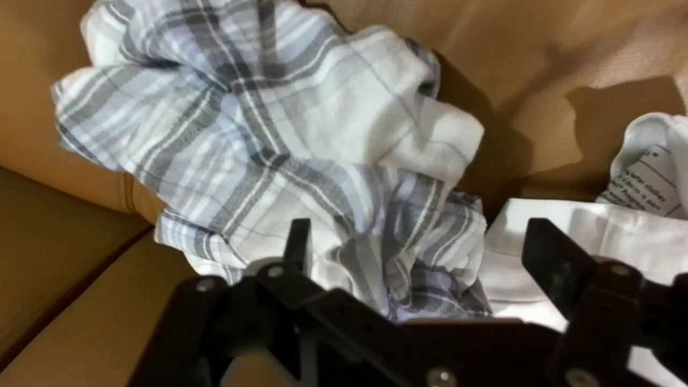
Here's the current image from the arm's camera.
**Depth to the plaid shirt near (x=301, y=135), please.**
approx. 0.181 meters

**Depth to point (x=618, y=149), please.**
approx. 0.239 meters

**Depth to point (x=161, y=17), please.**
approx. 0.184 meters

